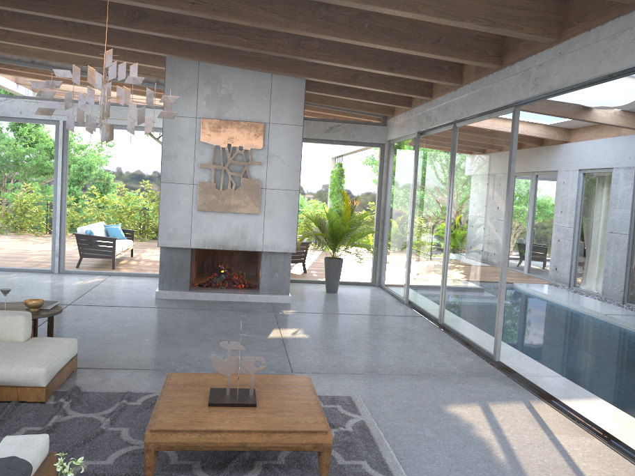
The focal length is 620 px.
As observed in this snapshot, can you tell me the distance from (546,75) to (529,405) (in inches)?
115

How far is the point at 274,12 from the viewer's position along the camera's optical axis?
6.13 metres

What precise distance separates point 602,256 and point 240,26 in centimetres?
845

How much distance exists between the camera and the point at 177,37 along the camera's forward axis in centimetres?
723

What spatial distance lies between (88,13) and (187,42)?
1.55m

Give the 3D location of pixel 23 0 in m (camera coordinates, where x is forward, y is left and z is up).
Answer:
(6.91, 3.30, 2.66)

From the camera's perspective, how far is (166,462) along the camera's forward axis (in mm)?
3784

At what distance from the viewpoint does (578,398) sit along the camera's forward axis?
5560 millimetres

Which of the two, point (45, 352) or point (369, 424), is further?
point (45, 352)

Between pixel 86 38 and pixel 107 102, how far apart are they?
5425mm

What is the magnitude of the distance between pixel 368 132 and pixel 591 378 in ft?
20.8

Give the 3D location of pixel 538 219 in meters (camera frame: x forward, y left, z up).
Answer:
(14.55, -5.20, 0.44)

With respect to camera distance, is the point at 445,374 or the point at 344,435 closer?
the point at 344,435

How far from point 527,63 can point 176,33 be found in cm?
392

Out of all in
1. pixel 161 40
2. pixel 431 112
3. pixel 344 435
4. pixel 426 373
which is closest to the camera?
pixel 344 435

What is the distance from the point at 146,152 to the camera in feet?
36.1

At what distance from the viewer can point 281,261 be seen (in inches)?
372

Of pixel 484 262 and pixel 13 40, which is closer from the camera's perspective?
pixel 484 262

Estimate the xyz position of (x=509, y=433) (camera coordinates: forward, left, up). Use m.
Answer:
(4.62, -1.43, -1.46)

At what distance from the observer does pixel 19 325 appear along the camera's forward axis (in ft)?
17.3

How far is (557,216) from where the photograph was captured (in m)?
13.6

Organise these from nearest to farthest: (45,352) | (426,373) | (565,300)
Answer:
1. (45,352)
2. (426,373)
3. (565,300)

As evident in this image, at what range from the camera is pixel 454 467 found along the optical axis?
13.1 feet
